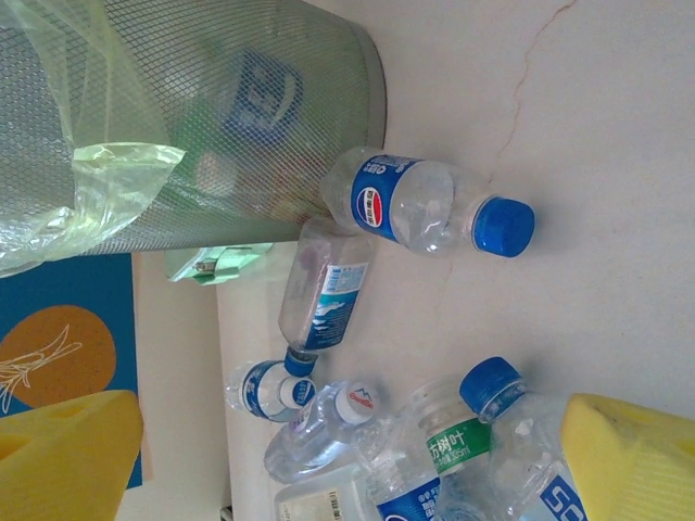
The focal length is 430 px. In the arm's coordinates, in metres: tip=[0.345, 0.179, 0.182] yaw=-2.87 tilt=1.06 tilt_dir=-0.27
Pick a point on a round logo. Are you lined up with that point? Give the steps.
Round logo: pixel (373, 206)
Going straight down, the gripper lands at: (671, 338)
Error right in the picture: about -0.143 m
Error up in the picture: about 0.068 m
Picture right, in the arm's axes = (cos(yaw), sin(yaw)) = (cos(-2.87), sin(-2.87)) = (-0.963, -0.268)
Picture up, in the arm's axes = (-sin(yaw), cos(yaw)) = (0.268, -0.963)
Move = error right * picture right + error up * picture up = -0.143 * (-0.963, -0.268) + 0.068 * (0.268, -0.963) = (0.156, -0.027) m
New position = tip + move = (0.345, 0.179) + (0.156, -0.027) = (0.501, 0.152) m
Distance to move = sqrt(0.156^2 + (-0.027)^2) = 0.158 m
Lined up (within 0.02 m)? 0.158 >= 0.02, so no
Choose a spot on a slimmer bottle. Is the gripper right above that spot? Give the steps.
Slimmer bottle: pixel (326, 288)
Going straight down, the gripper lands at: (671, 338)
Error right in the picture: about -0.221 m
Error up in the picture: about 0.011 m
Picture right, in the arm's axes = (cos(yaw), sin(yaw)) = (cos(-2.87), sin(-2.87)) = (-0.963, -0.268)
Picture up, in the arm's axes = (-sin(yaw), cos(yaw)) = (0.268, -0.963)
Move = error right * picture right + error up * picture up = -0.221 * (-0.963, -0.268) + 0.011 * (0.268, -0.963) = (0.216, 0.049) m
New position = tip + move = (0.345, 0.179) + (0.216, 0.049) = (0.561, 0.228) m
Distance to move = sqrt(0.216^2 + 0.049^2) = 0.221 m
Lined up (within 0.02 m)? 0.221 >= 0.02, so no
